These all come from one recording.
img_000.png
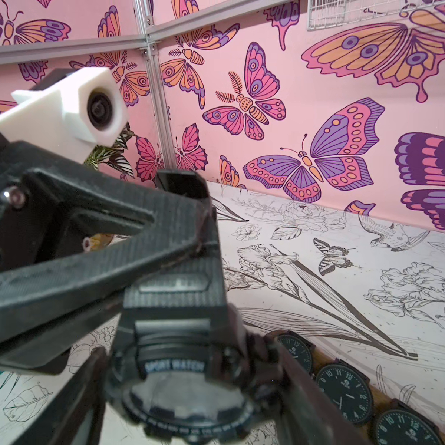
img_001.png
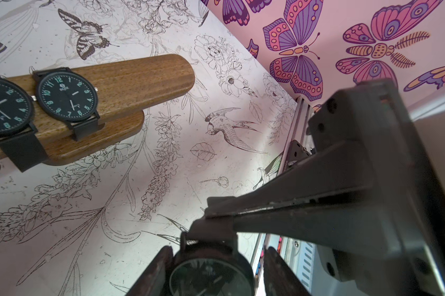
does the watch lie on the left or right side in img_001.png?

left

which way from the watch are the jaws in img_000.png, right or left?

left

